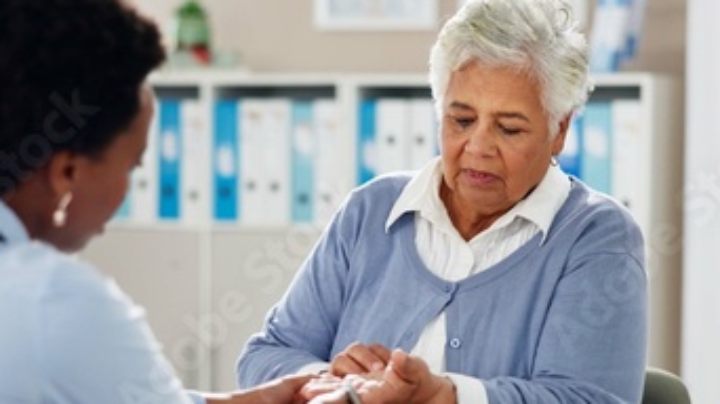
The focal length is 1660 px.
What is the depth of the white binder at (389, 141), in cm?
523.4
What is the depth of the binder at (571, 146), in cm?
504.7
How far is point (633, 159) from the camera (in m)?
5.027
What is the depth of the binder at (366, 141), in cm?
527.7
